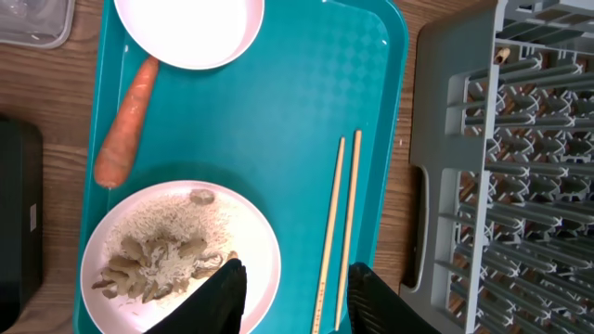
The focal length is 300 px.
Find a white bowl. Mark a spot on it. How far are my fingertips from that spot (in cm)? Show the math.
Where the fingertips would meet: pixel (295, 274), depth ~ 9.5 cm
White bowl: pixel (195, 32), depth ~ 28.4 cm
Ahead = object depth - fingertip depth = 28.4 - 9.5 = 18.9 cm
Right of the fingertips ~ -9.6 cm
Down from the fingertips ~ -16.1 cm
Distance = sqrt(ahead**2 + right**2 + down**2) = sqrt(18.9**2 + (-9.6)**2 + (-16.1)**2) = 26.6 cm
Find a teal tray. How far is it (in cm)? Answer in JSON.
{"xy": [248, 121], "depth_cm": 31.5}
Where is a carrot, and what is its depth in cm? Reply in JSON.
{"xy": [114, 162], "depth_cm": 26.3}
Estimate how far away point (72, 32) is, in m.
0.271
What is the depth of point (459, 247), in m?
0.310
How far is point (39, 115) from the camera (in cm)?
27.1
